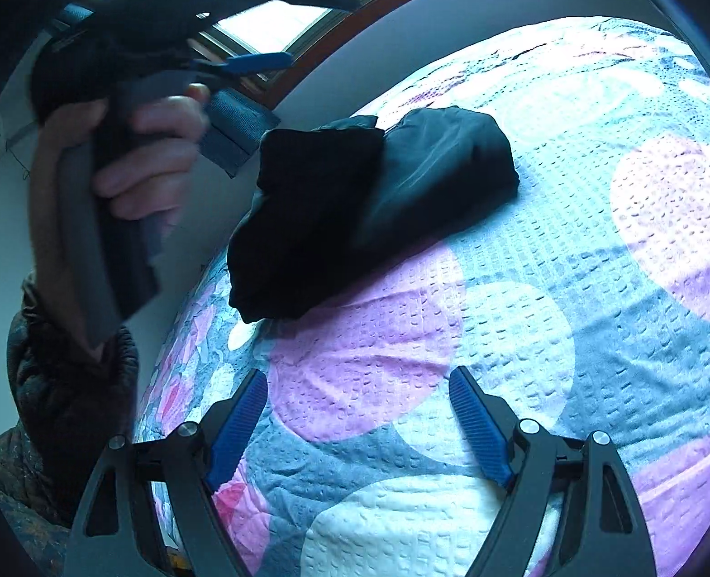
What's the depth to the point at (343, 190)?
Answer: Roughly 8.7 inches from the viewpoint.
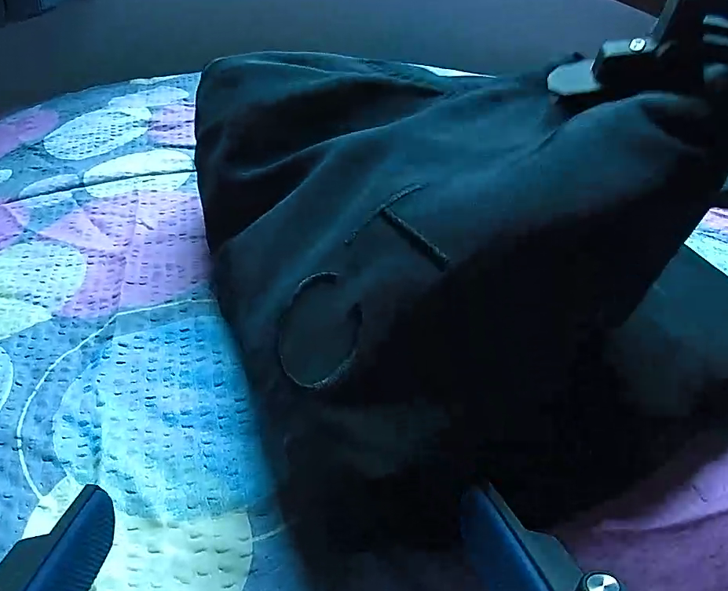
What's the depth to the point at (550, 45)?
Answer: Roughly 32.7 inches from the viewpoint.
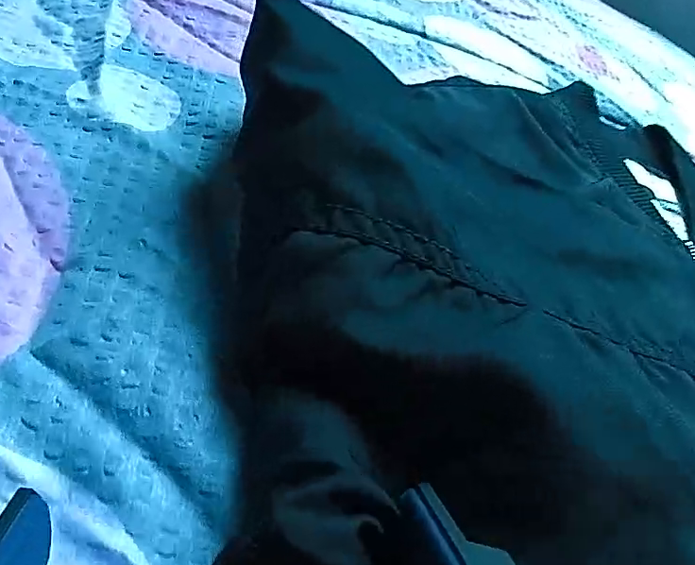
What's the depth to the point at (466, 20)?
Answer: Roughly 15.0 inches from the viewpoint.
